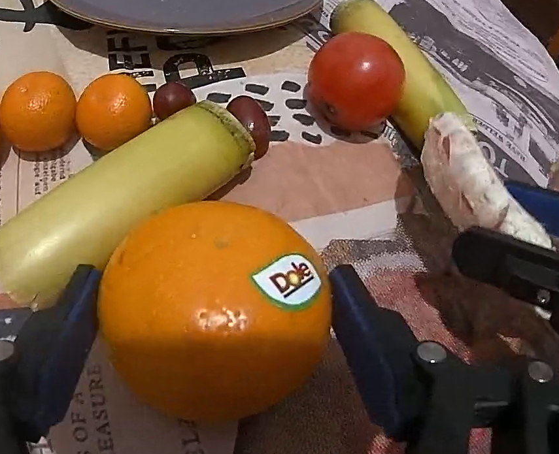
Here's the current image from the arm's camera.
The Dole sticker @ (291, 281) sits 0.097 metres from the camera.
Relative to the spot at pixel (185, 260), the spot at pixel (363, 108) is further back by 0.084 metres.
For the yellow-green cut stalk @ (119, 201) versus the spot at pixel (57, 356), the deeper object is the yellow-green cut stalk @ (119, 201).
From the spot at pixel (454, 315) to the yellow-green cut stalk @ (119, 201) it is 0.138 metres.
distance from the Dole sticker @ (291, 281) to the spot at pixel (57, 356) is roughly 0.056 metres
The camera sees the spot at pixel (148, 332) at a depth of 0.088 metres.
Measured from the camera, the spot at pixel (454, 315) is 0.155 metres away.
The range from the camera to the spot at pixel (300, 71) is 0.209 metres.
